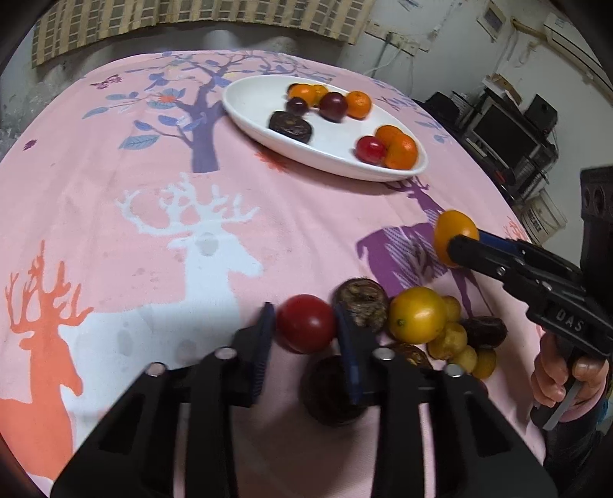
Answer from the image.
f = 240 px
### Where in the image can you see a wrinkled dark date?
x=362, y=303

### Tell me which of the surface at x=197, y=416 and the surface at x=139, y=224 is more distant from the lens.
the surface at x=139, y=224

